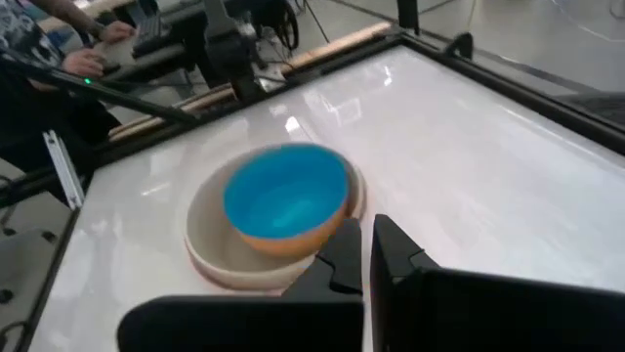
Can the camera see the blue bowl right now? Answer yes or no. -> Yes
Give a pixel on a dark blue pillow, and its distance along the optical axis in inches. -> I don't see a dark blue pillow.
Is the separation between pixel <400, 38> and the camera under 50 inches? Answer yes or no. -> Yes
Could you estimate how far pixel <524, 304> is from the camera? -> 1.7 inches
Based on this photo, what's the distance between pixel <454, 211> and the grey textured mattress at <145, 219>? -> I can't answer that: there isn't a grey textured mattress in the photo.
